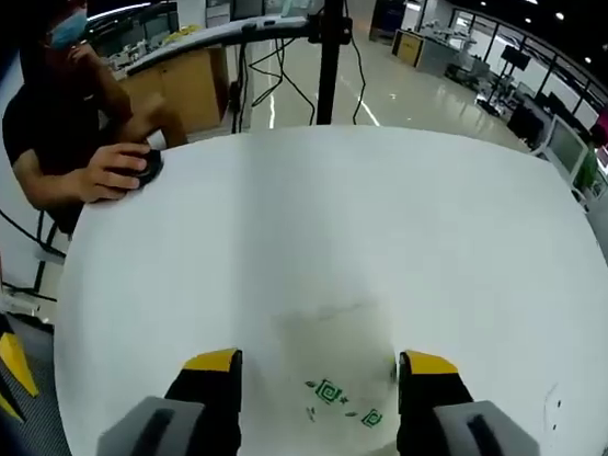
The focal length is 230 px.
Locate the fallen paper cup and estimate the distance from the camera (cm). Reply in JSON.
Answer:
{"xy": [335, 384], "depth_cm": 13.7}

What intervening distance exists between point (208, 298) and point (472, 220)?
0.987 feet

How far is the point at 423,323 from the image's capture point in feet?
0.534

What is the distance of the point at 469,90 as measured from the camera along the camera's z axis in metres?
3.065

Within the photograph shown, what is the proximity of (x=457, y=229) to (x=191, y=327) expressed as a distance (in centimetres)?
28.5

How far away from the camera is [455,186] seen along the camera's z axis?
262 mm

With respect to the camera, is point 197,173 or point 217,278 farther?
point 197,173

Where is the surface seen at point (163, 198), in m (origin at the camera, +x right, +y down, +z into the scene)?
(-0.165, -0.036, 0.233)

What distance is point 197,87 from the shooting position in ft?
3.921

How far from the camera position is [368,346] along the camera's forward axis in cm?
15.4

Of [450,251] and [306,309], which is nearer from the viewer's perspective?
[306,309]

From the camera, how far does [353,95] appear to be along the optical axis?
2.044 meters

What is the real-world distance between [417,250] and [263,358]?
16.9 centimetres

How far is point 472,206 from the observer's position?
0.244 metres

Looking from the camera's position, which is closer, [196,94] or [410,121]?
[196,94]

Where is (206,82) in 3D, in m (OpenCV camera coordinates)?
(-0.651, -0.955, 1.193)

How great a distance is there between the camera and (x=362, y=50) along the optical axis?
11.577 ft

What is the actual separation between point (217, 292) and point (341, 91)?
2.472 meters
